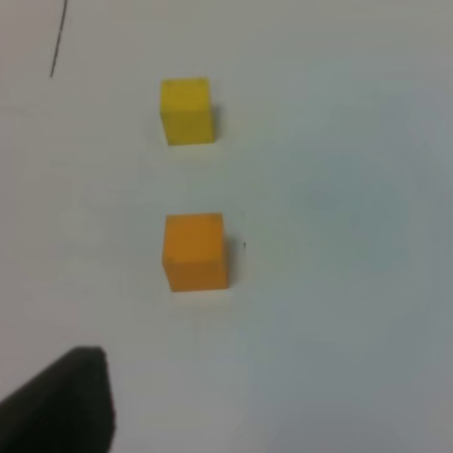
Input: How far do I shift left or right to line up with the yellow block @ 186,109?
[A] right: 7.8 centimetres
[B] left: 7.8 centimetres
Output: B
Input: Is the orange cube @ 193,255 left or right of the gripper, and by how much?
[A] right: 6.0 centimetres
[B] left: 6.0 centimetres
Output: B
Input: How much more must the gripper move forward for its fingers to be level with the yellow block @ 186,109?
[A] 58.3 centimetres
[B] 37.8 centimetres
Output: B
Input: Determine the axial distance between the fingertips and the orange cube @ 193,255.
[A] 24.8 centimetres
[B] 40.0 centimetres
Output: A
